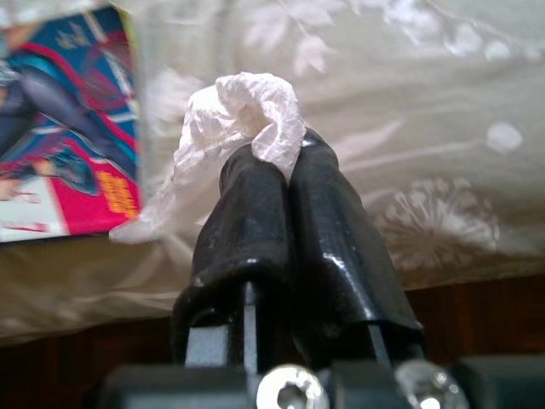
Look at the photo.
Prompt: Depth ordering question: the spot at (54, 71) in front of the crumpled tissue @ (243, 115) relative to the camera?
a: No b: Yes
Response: a

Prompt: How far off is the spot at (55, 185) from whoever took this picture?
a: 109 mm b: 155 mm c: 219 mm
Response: c

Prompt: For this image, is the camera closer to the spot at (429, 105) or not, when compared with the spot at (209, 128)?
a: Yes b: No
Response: b

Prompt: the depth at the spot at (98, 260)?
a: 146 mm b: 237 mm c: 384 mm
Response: b

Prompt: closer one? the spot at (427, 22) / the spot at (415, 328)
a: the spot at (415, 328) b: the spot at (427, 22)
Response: a

